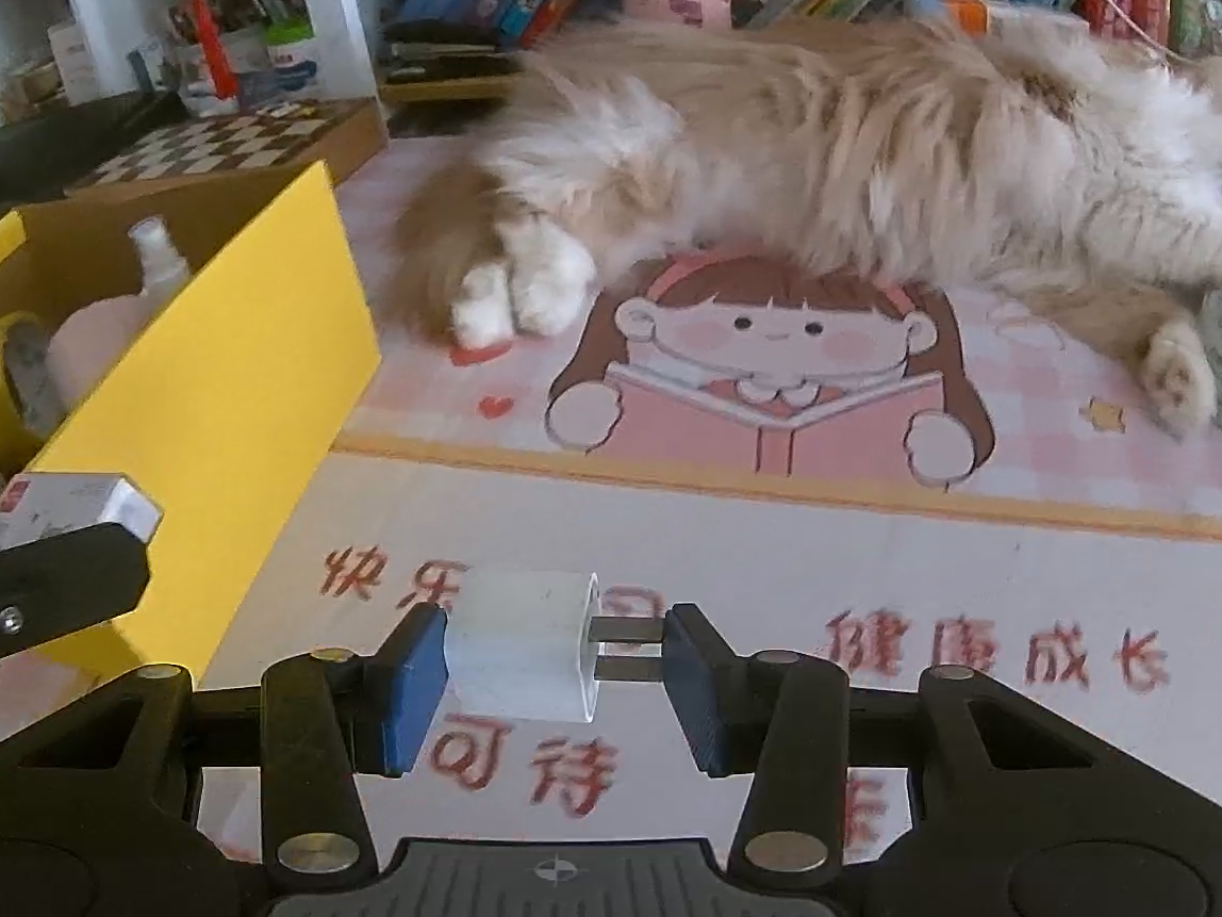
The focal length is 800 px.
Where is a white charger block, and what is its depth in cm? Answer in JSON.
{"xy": [517, 649], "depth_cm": 13.4}
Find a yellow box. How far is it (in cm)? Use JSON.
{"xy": [228, 399], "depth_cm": 28.4}
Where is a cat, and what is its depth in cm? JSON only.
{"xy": [1044, 164], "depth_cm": 34.1}
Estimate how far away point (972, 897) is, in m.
0.046
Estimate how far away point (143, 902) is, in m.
0.046
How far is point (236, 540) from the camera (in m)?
0.293
